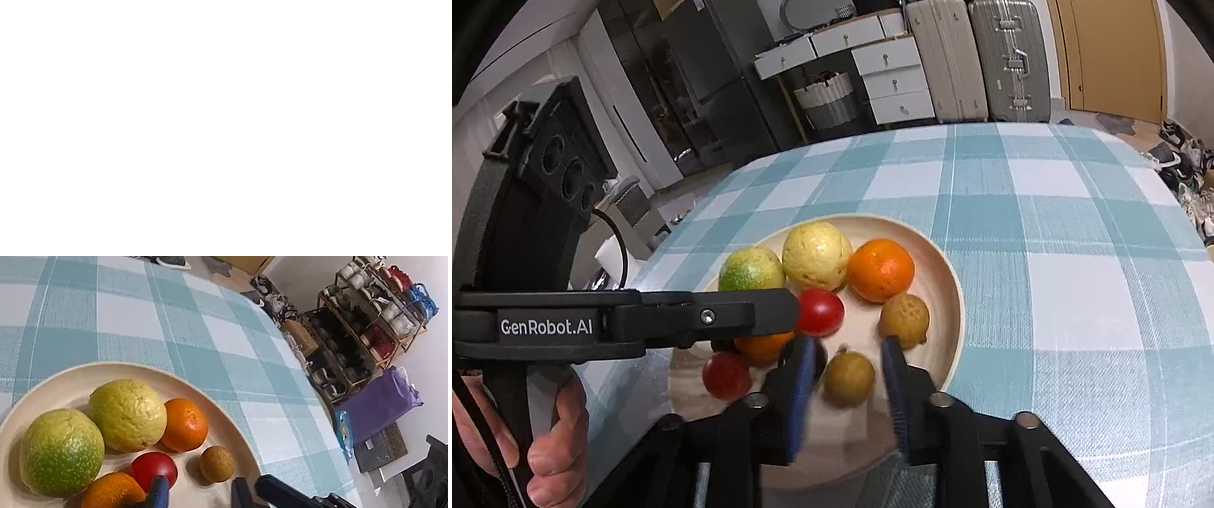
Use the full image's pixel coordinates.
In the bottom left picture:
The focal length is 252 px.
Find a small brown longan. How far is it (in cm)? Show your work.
Location: (217, 464)
Edge pixels: (208, 447), (225, 481)
Span in pixels = sqrt((225 - 208)^2 + (481 - 447)^2) = 38 px
Real span: about 3.3 cm
Depth = focal length * real span / span in pixels = 252 * 3.3 / 38 = 21.9 cm
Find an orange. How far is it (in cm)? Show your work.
Location: (186, 425)
Edge pixels: (180, 453), (190, 400)
Span in pixels = sqrt((190 - 180)^2 + (453 - 400)^2) = 54 px
Real span: about 4.5 cm
Depth = focal length * real span / span in pixels = 252 * 4.5 / 54 = 21.0 cm
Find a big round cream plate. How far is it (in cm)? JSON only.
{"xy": [4, 424], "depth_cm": 12.6}
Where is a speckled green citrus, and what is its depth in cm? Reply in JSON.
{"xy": [62, 454], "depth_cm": 12.2}
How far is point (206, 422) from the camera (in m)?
0.217
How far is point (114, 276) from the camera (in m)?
0.316
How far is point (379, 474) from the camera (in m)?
1.596
